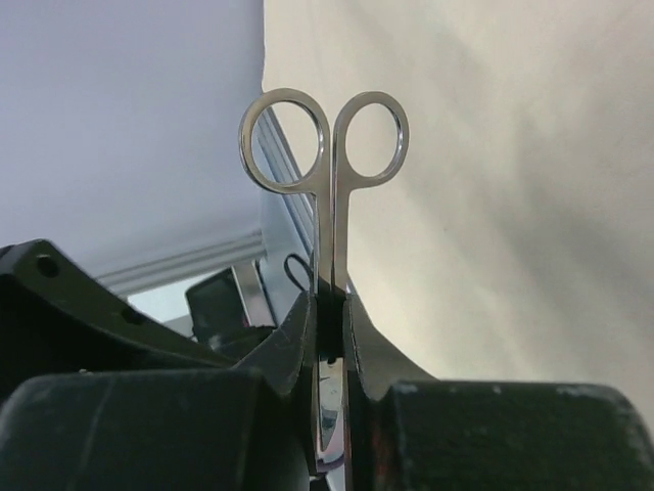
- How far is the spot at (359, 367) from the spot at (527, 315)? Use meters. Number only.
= 0.110
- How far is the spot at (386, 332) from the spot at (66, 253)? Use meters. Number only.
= 0.495
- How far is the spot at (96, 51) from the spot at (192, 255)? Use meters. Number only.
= 0.368
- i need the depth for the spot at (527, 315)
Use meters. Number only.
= 0.161
